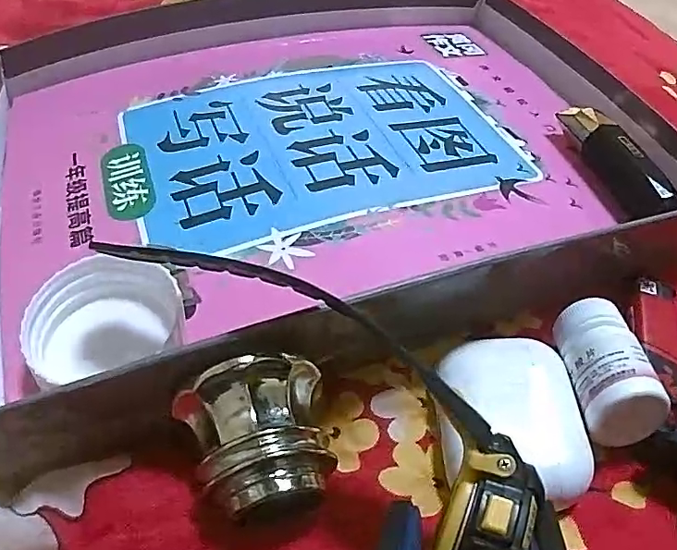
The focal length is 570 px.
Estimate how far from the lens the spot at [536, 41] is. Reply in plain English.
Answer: The range from the camera to the spot at [536, 41] is 308 millimeters.
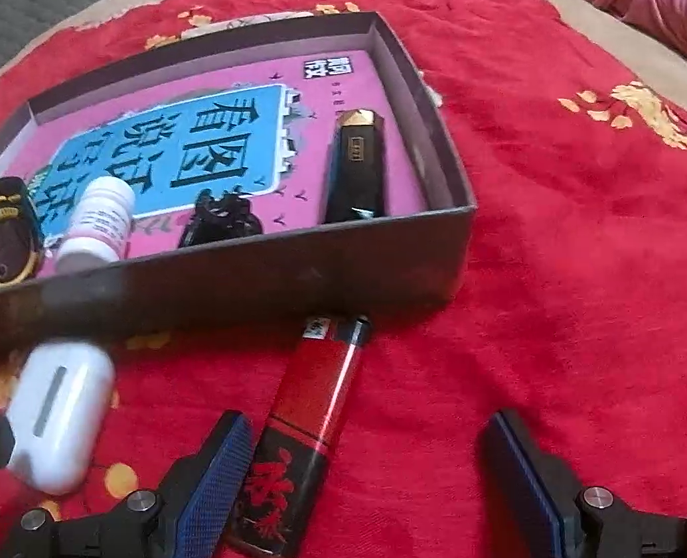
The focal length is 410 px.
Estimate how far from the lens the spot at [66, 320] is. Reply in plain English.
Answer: The range from the camera to the spot at [66, 320] is 126 millimeters.
